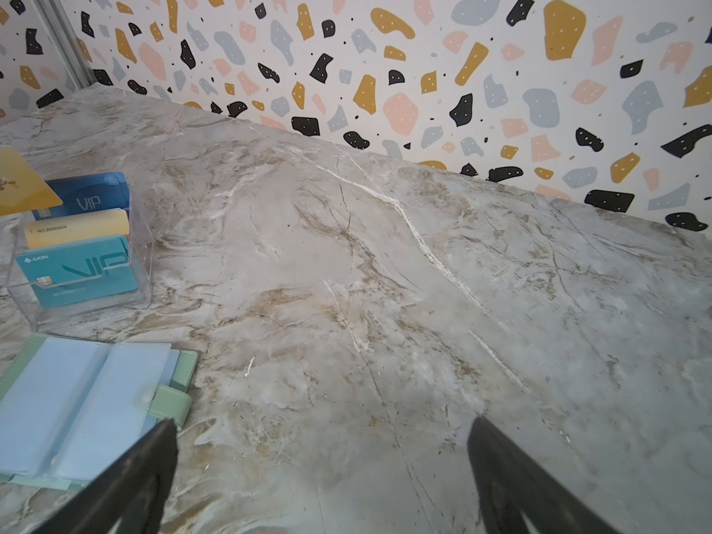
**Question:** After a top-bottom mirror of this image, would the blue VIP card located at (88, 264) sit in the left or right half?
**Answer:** Left

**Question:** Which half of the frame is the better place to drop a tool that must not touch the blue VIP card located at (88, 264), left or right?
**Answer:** Right

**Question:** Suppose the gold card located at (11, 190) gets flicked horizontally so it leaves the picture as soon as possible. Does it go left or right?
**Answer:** Left

